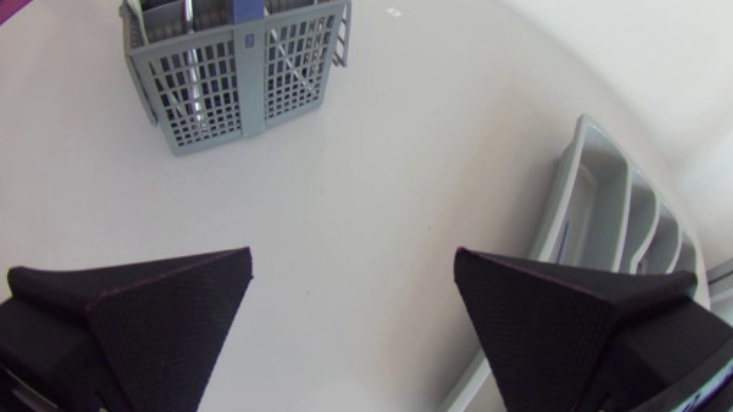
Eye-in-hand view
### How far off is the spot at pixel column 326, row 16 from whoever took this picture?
Approximately 18.8 cm

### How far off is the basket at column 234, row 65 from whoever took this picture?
Approximately 18.3 cm

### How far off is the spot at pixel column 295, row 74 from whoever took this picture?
Approximately 22.7 cm

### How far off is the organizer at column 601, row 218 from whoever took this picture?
Approximately 28.8 cm

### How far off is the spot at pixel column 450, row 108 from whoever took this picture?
Approximately 33.0 cm

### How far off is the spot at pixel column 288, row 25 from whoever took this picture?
Approximately 17.6 cm

